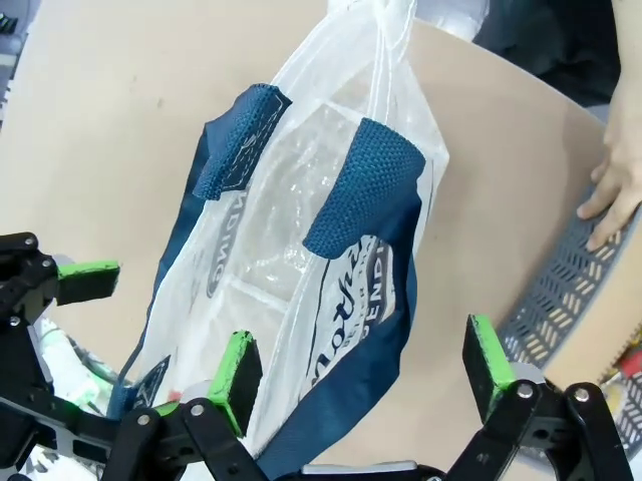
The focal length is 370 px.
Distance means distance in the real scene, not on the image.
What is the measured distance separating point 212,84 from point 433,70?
26.3cm

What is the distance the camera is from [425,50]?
13.53 inches

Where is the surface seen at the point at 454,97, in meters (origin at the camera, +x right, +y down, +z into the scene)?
(0.147, -0.162, 0.345)

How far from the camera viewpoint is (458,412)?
39.1 cm

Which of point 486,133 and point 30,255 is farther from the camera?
point 486,133

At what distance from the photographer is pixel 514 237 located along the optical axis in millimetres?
350

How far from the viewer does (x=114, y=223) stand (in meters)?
0.475

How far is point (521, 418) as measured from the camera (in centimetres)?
7.8

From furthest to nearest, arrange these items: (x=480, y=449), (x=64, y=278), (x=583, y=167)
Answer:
(x=583, y=167), (x=64, y=278), (x=480, y=449)

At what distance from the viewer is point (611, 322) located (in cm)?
32.9

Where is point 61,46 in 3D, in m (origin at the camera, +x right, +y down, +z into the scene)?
(-0.455, -0.368, 0.467)

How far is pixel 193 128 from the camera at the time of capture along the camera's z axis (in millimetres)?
424

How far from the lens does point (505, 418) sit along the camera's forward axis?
0.079 meters

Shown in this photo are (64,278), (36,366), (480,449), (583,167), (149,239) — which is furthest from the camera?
(149,239)

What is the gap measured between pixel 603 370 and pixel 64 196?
2.691ft

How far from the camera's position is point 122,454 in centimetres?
7.8

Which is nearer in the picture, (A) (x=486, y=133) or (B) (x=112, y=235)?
(A) (x=486, y=133)

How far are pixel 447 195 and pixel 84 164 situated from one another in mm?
513

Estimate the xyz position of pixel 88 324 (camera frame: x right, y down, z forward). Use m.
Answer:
(-0.375, 0.121, 0.519)

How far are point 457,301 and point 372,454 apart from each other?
0.763 feet

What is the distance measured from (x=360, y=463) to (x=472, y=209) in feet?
1.158

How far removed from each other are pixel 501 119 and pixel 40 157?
707 millimetres

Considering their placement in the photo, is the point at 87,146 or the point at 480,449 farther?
the point at 87,146
